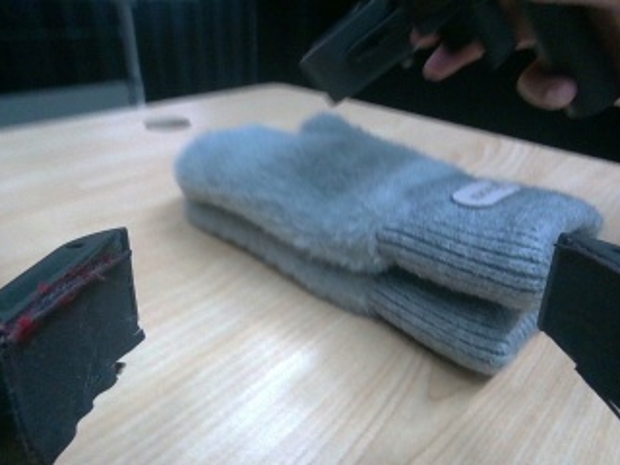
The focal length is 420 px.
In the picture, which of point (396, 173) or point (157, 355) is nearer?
point (157, 355)

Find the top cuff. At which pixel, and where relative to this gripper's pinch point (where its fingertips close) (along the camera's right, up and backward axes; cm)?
(485, 194), offset (6.7, 2.3, -6.5)

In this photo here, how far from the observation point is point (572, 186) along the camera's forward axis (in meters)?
0.356

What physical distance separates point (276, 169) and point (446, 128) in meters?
0.335

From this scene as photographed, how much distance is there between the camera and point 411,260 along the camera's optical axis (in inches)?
6.82

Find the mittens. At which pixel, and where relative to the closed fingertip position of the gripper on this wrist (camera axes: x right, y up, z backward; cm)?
[353,208], offset (1.3, 1.9, -8.0)

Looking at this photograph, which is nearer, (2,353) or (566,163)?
(2,353)

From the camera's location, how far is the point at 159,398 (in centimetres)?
15.4

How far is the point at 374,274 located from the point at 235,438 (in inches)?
3.54

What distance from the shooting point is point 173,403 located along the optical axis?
15.3 centimetres

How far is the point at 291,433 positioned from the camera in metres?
0.145

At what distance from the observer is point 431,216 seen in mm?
174

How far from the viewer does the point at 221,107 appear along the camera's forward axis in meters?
0.538

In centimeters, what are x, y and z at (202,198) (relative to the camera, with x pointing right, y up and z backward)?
(-6.2, 1.9, -24.0)

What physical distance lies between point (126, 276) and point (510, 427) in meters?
0.142

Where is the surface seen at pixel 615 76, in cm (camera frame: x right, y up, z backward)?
(13.6, 7.0, -19.0)

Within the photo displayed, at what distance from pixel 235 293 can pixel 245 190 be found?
53 millimetres

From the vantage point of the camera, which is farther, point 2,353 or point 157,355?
point 157,355

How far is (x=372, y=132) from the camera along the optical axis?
1.528 ft
